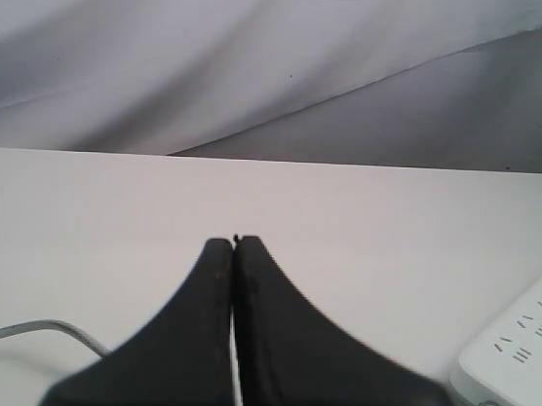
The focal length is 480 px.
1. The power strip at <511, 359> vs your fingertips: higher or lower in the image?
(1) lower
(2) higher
(1) lower
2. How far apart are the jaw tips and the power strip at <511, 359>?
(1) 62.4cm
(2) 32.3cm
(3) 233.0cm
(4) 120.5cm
(2) 32.3cm
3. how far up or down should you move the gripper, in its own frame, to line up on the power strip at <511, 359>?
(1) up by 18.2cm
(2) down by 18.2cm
(2) down by 18.2cm
